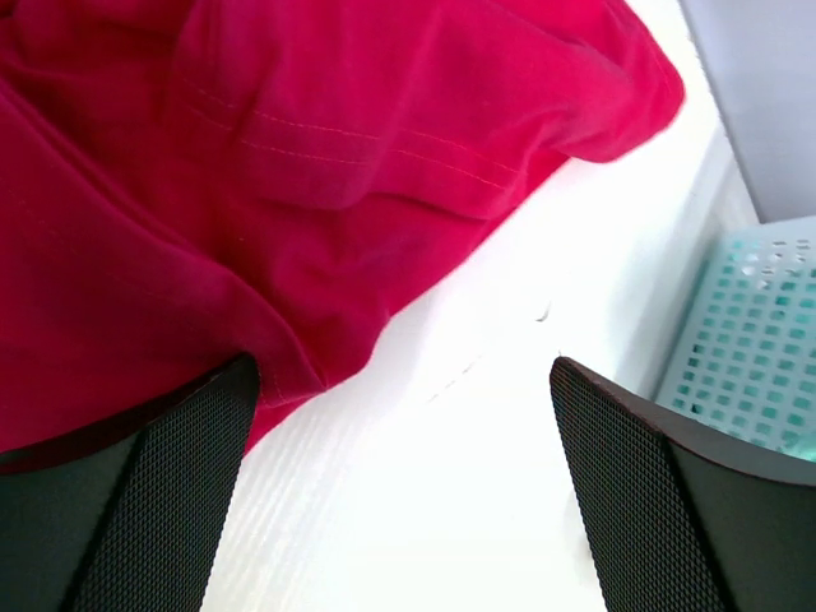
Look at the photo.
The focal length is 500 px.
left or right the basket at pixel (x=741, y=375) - right
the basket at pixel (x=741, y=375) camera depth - 32 cm
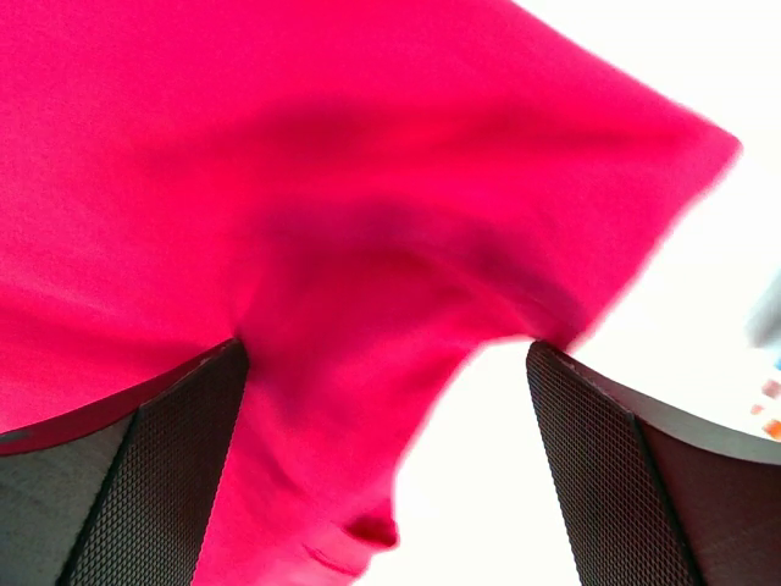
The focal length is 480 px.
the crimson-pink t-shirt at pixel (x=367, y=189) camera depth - 13 cm
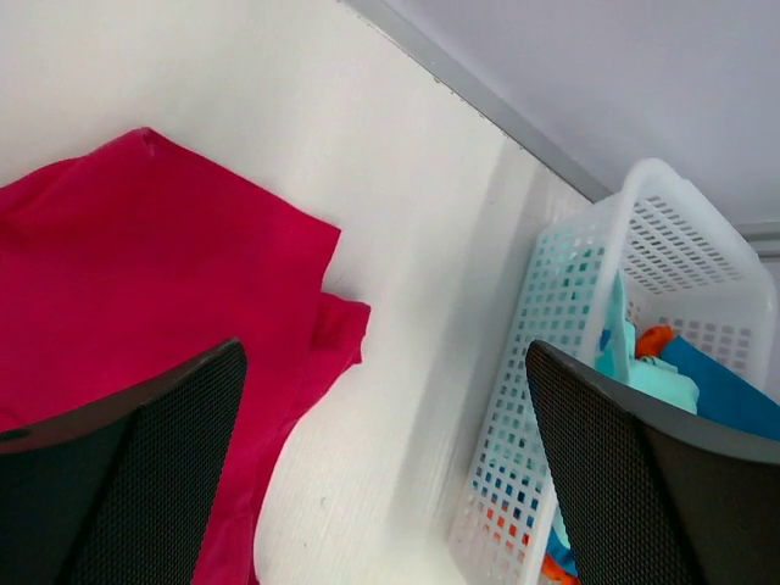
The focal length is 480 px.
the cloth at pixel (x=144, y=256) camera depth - 24 cm
